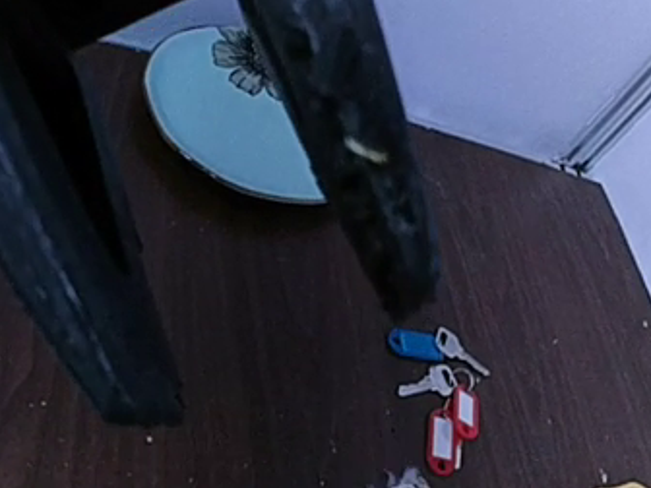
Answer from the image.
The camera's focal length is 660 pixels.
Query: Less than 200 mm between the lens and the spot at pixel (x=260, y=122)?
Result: nope
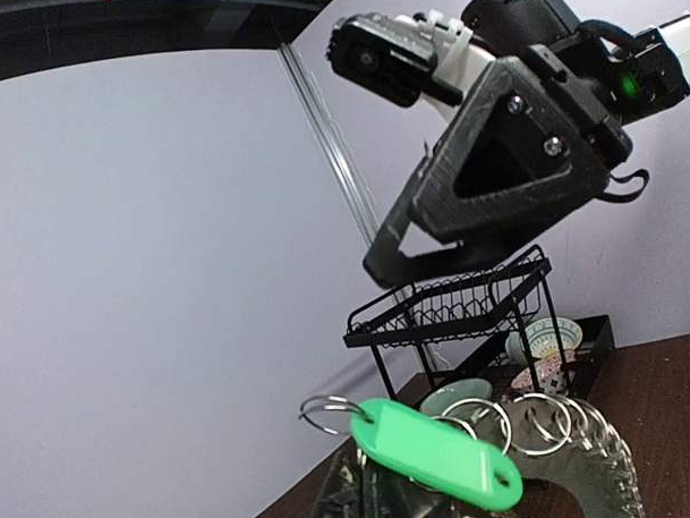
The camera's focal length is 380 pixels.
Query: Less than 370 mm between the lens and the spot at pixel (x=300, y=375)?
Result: nope
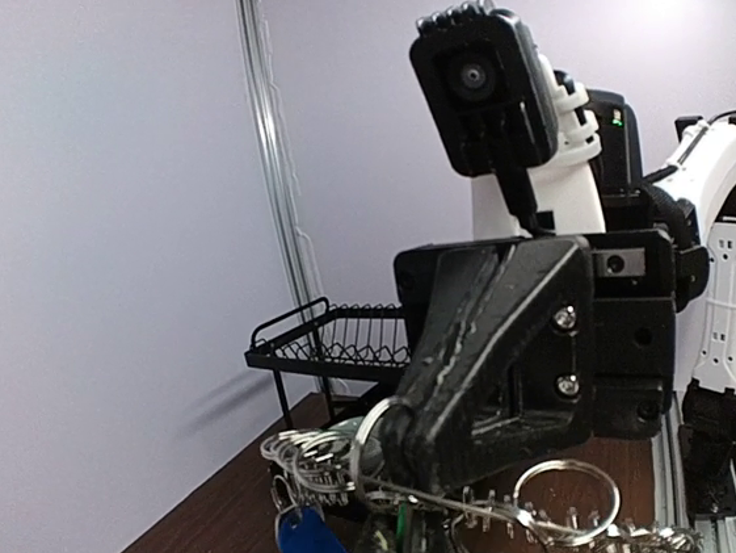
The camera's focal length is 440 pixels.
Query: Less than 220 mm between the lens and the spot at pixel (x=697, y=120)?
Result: nope
